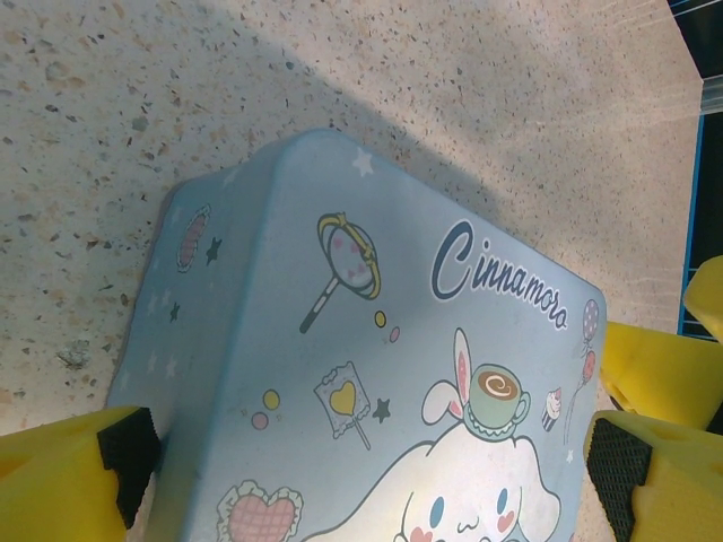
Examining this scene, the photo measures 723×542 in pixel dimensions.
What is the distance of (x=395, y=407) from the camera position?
105mm

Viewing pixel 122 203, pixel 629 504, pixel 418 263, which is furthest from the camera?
pixel 122 203

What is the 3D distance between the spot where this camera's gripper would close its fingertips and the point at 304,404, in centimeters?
1.6

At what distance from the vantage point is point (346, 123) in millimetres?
188

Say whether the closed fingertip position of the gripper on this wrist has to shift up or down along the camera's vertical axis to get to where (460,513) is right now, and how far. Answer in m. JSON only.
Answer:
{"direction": "down", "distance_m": 0.036}

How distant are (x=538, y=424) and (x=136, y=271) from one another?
0.472ft

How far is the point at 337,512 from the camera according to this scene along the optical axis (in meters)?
0.10

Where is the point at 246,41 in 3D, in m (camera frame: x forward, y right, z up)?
(0.156, -0.041, 0.082)

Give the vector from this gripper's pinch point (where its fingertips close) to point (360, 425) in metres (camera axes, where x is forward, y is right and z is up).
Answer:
(0.005, -0.001, 0.000)

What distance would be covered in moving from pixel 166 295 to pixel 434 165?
0.16 metres

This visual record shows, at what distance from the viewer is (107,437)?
0.259 ft

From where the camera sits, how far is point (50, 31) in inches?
4.68

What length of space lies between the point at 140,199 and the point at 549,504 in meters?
0.18

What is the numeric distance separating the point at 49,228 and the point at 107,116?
0.04 metres

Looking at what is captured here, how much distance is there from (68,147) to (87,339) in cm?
5.5

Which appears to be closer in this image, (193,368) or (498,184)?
(193,368)

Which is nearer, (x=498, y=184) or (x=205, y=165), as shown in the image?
(x=205, y=165)

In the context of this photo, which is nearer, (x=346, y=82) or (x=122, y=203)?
(x=122, y=203)

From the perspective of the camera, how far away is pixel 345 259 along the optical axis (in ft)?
0.30

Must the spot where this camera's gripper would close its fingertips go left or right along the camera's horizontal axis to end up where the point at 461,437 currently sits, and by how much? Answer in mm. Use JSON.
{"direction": "right", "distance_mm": 27}

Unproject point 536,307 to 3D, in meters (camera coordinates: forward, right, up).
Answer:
(0.149, 0.059, -0.013)

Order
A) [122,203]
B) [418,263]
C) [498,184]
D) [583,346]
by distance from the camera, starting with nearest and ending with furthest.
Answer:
[418,263] → [122,203] → [583,346] → [498,184]

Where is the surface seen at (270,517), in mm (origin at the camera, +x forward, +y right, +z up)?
(84, -17, -48)

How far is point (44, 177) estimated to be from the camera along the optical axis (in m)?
0.12

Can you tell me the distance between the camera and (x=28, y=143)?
0.383ft

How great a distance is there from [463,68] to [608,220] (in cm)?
22.9

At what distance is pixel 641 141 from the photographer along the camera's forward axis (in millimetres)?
438
